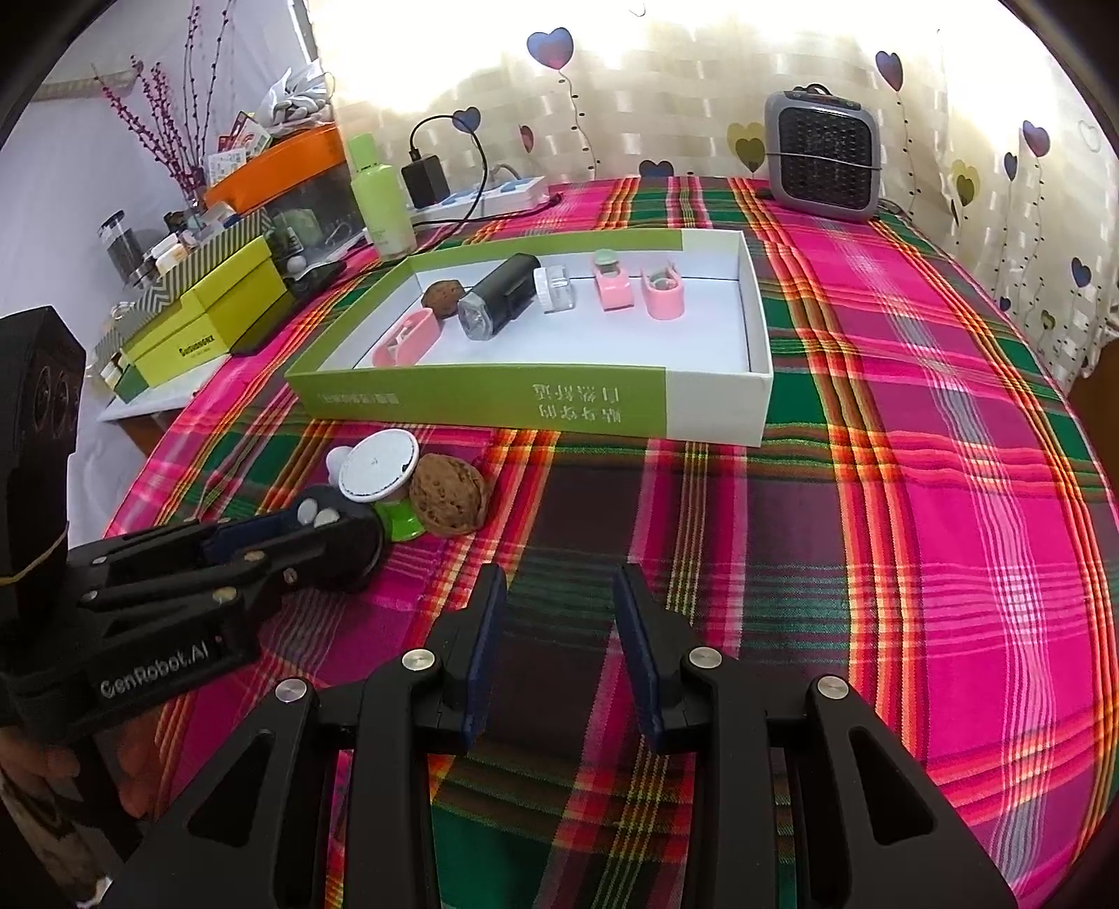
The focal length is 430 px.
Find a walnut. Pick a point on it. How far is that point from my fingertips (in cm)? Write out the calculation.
Where the fingertips would meet: at (559, 588), depth ≈ 12.9 cm
Walnut: at (448, 494), depth ≈ 13.8 cm
Ahead = object depth - fingertip depth = 13.8 - 12.9 = 0.9 cm
Right of the fingertips ≈ -3.6 cm
Down from the fingertips ≈ -2.8 cm
Straight-line distance = √(ahead² + right² + down²) = √(0.9² + (-3.6)² + (-2.8)²) = 4.6 cm
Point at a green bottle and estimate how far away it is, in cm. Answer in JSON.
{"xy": [378, 194], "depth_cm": 35.5}
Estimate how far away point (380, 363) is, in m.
0.24
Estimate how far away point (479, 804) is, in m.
0.09
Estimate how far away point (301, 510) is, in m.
0.15
